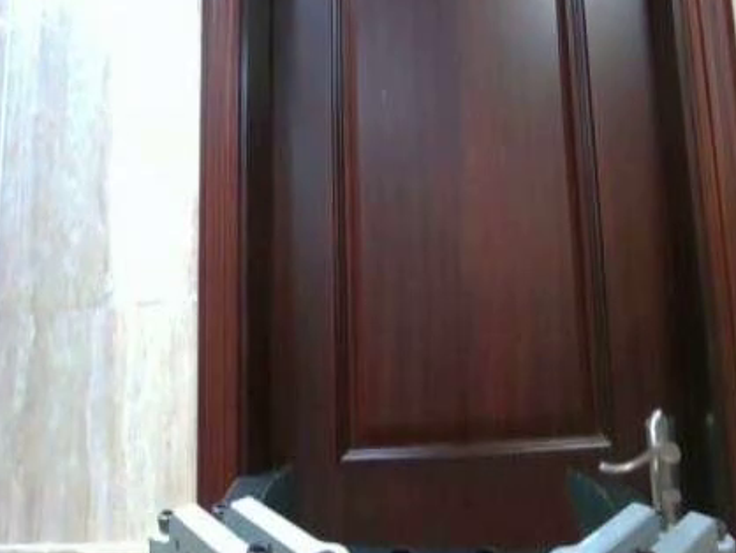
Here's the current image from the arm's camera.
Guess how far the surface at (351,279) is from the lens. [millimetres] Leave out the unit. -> 1008
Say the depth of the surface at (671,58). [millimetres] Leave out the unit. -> 894
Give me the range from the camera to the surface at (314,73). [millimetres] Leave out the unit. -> 1077
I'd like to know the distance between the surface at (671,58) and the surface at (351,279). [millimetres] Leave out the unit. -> 591
